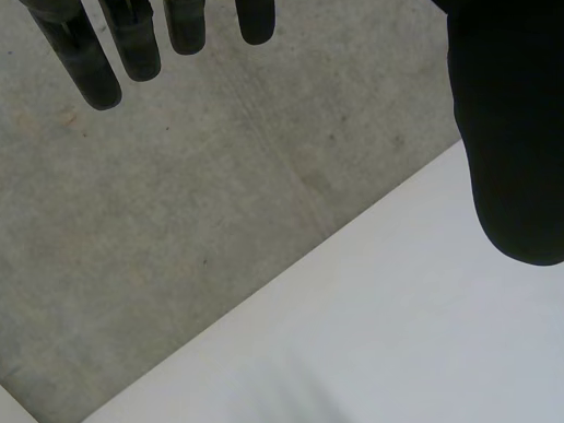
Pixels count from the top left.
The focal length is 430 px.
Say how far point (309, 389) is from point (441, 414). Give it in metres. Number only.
0.162

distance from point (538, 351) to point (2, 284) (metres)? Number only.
0.700

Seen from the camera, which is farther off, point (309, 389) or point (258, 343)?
point (258, 343)

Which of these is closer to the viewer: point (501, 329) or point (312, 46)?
point (501, 329)

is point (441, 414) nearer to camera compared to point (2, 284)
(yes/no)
Yes

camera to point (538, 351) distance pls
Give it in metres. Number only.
0.411

